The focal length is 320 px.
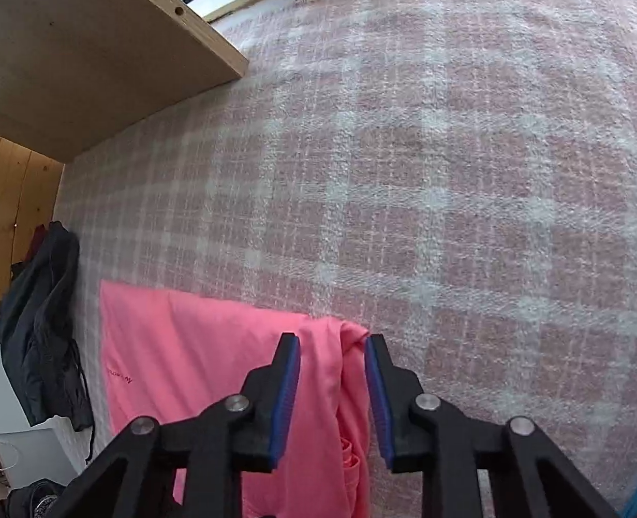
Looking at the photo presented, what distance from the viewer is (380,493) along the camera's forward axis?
148 millimetres

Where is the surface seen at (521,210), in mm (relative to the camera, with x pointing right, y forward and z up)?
(96, 129, 24)

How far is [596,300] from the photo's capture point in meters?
0.105

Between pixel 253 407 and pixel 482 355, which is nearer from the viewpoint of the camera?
pixel 253 407

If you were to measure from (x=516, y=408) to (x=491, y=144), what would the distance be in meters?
0.132

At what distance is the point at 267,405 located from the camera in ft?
0.288

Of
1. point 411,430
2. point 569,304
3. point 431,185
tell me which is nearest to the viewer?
point 411,430

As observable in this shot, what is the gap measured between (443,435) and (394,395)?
24mm

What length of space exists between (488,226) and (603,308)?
0.238 ft

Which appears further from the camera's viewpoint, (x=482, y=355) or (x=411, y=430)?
(x=482, y=355)

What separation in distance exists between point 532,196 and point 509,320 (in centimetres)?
6.1

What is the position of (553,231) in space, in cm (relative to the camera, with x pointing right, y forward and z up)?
(11.0, 12.0, 1.3)

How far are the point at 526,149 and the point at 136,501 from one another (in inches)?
7.76

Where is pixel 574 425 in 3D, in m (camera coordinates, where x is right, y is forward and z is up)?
(0.124, 0.102, -0.081)

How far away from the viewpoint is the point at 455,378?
5.42 inches

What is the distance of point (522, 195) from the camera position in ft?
0.421

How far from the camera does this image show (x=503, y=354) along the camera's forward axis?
12.8cm

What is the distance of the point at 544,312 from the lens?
12.0 cm

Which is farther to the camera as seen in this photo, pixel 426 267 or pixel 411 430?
pixel 426 267

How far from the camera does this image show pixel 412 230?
15.6 centimetres

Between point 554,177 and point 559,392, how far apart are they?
4.09 inches

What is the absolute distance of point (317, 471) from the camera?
0.139m

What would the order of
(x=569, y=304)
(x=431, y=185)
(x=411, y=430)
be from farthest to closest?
(x=431, y=185) → (x=569, y=304) → (x=411, y=430)
